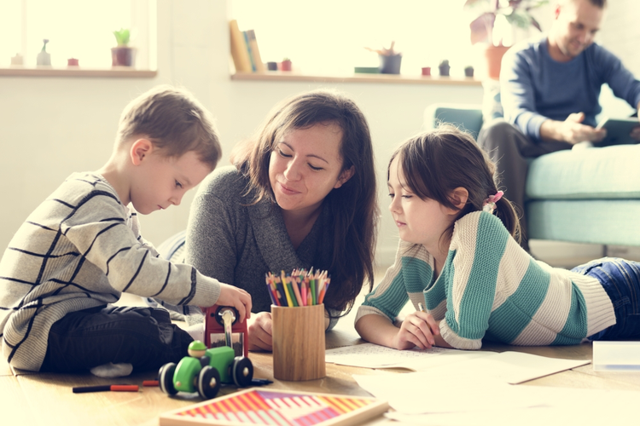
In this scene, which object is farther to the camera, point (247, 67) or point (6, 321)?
point (247, 67)

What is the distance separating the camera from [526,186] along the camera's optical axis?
8.06ft

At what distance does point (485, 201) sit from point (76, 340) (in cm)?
79

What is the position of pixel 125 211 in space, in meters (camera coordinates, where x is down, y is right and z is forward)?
(0.00, -0.34, 1.12)

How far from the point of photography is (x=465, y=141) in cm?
128

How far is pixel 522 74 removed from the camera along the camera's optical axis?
2623 millimetres

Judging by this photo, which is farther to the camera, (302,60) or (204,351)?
(302,60)

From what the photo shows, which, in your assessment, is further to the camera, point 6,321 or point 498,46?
point 498,46

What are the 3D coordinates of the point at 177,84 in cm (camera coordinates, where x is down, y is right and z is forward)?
(-60, -67, 304)

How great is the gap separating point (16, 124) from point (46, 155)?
7.0 inches

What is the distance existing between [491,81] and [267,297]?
74.6 inches

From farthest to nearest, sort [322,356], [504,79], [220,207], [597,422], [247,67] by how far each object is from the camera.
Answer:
1. [247,67]
2. [504,79]
3. [220,207]
4. [322,356]
5. [597,422]

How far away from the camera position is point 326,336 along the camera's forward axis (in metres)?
1.40

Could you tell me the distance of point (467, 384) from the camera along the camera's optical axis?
0.95 meters

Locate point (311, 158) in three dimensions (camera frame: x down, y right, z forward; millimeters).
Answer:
(-109, -18, 1278)

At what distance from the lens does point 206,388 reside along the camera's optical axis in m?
0.87

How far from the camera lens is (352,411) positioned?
0.79 meters

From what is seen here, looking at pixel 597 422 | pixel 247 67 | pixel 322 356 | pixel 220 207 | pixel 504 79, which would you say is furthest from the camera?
pixel 247 67

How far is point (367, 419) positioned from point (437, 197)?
0.53 meters

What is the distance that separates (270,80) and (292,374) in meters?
2.38

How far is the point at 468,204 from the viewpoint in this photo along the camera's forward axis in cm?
127

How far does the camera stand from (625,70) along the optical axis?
2680mm

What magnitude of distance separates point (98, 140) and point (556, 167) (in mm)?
1951
